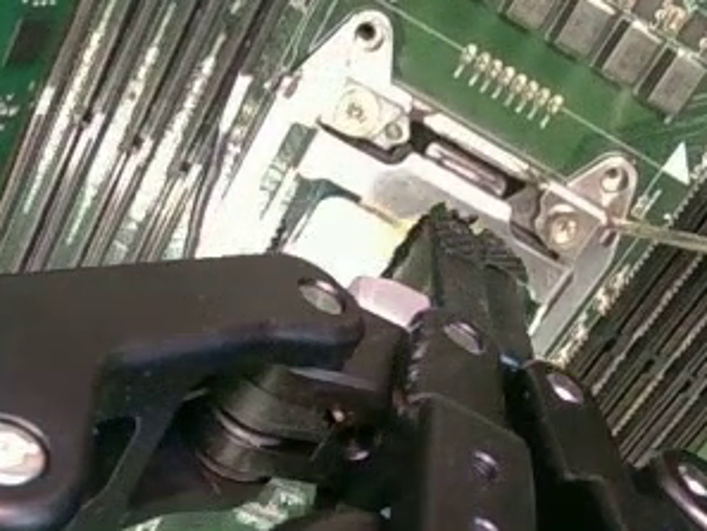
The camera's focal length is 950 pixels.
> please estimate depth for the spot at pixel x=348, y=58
Close to 18.0 cm.
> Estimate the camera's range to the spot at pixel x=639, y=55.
About 17.2 cm.
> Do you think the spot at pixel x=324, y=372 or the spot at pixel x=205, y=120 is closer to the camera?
The spot at pixel x=324, y=372, I think.
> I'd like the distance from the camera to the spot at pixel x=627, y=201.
Around 18.9 cm.
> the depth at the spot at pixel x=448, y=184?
That's 18.4 cm.
